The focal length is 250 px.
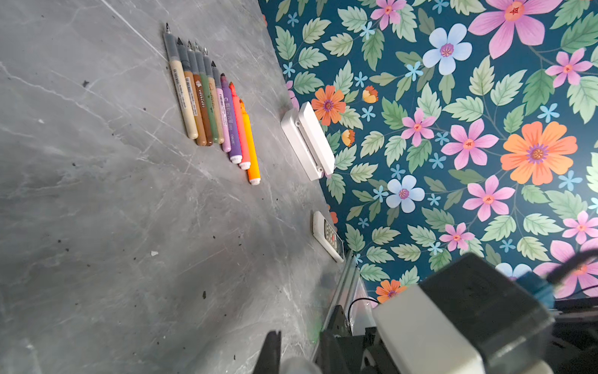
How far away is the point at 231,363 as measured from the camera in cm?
23.7

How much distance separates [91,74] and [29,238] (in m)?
0.127

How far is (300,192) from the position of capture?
0.500 metres

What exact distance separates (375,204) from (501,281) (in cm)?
58.1

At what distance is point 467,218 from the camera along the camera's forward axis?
1.897ft

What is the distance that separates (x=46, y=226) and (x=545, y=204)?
0.760 meters

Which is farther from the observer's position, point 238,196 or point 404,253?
point 404,253

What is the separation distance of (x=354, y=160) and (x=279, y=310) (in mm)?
422

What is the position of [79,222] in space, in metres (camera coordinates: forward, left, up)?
(0.168, 0.145, -0.022)

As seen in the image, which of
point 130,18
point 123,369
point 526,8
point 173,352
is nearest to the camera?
point 123,369

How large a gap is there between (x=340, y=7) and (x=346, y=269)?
0.567 metres

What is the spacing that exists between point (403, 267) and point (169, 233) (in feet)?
1.982

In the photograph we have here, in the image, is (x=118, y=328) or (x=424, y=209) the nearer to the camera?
(x=118, y=328)

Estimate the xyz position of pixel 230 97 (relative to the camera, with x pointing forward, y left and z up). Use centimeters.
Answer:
(35.1, 9.3, 11.2)

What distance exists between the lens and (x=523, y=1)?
479mm

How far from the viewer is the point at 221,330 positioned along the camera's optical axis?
23.9 cm

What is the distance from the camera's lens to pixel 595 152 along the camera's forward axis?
47.5 cm

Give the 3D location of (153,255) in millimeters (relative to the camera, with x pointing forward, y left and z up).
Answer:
(204, 118, -52)

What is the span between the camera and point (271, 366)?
0.232 feet

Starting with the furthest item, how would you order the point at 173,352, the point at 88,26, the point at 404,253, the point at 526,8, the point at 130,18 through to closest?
the point at 404,253, the point at 526,8, the point at 130,18, the point at 88,26, the point at 173,352

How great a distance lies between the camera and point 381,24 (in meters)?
0.571

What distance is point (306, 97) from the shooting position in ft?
2.169

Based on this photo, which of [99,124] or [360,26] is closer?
[99,124]
